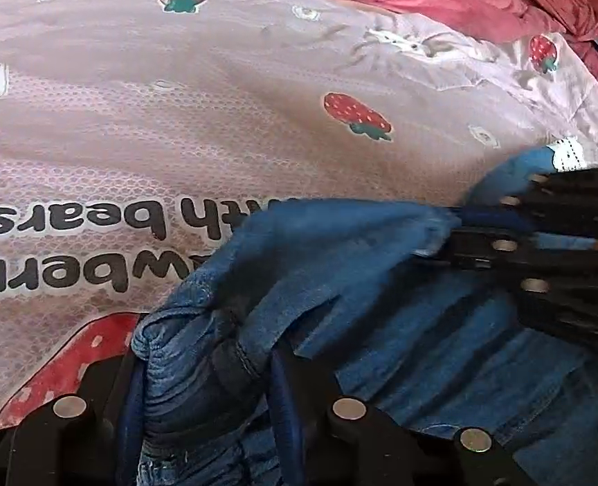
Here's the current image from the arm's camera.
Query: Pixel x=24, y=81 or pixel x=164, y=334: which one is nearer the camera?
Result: pixel x=164, y=334
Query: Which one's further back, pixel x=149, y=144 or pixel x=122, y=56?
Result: pixel x=122, y=56
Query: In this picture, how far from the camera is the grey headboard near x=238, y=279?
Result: can't see any grey headboard
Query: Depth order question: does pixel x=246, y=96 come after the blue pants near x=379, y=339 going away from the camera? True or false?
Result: true
